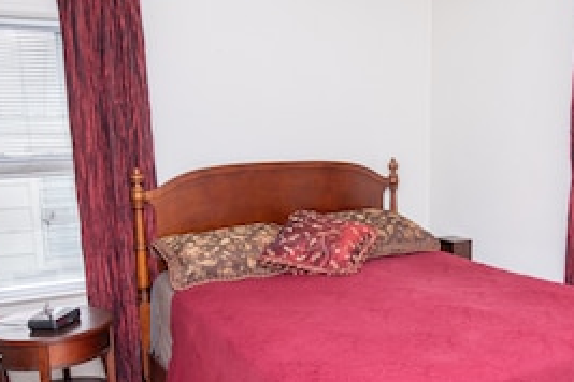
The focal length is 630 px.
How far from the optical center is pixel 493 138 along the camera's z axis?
13.2ft

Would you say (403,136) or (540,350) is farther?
(403,136)

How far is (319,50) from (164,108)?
109 centimetres

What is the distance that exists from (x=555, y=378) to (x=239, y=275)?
1.82 metres

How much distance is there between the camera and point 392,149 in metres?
4.55

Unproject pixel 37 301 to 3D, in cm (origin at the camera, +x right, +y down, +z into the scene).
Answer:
(-132, 61, 366)

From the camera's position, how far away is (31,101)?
365 centimetres

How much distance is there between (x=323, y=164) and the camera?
4191 millimetres

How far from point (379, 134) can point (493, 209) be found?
98 centimetres

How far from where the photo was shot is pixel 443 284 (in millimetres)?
3009

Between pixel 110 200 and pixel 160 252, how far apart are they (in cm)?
38

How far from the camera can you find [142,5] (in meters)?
3.77

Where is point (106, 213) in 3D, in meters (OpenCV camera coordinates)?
(-0.94, 0.13, 3.59)

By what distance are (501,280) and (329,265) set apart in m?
0.90

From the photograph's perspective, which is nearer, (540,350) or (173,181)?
(540,350)

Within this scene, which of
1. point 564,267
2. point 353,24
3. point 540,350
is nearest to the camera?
point 540,350

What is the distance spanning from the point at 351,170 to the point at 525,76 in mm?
1275

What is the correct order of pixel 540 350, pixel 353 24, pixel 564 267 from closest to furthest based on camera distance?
pixel 540 350, pixel 564 267, pixel 353 24

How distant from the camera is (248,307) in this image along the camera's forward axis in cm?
281

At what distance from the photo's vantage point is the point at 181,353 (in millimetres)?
3024

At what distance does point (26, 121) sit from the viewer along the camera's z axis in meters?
3.65

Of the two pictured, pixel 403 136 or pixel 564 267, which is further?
pixel 403 136

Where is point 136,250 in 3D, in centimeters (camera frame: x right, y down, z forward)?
(-80, 34, 365)
